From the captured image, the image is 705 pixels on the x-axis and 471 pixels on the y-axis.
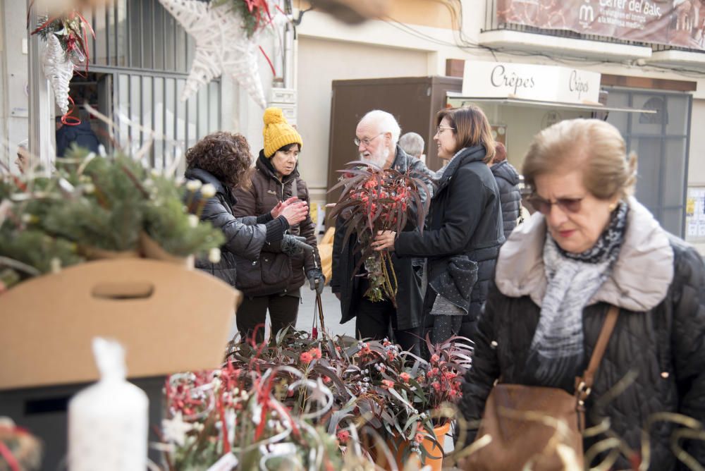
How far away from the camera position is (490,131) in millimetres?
4258

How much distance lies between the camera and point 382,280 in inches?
161

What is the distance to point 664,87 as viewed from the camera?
13.6 metres

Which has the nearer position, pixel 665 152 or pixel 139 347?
pixel 139 347

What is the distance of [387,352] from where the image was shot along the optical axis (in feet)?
10.9

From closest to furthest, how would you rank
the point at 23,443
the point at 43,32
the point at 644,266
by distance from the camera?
the point at 23,443
the point at 644,266
the point at 43,32

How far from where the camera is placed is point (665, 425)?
1.85 metres

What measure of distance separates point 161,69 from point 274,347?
5.41 metres

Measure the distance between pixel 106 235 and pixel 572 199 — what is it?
3.57 ft

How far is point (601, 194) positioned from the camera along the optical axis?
1838 millimetres

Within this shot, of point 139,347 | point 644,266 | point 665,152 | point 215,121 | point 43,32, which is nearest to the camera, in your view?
point 139,347

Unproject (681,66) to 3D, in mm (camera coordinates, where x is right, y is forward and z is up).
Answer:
(5791, 13953, 2973)

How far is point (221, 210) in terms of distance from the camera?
12.4 feet

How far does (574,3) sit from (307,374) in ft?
34.0

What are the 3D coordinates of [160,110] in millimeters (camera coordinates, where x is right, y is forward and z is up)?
(-1941, 8008, 1265)

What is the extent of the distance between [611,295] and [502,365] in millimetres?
368

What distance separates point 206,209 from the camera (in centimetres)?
375

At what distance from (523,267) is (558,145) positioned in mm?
318

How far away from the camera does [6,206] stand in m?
1.24

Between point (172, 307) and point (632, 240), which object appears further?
point (632, 240)

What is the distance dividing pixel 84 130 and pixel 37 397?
6.25m

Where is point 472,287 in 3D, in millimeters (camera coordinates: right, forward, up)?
(608, 4008, -262)
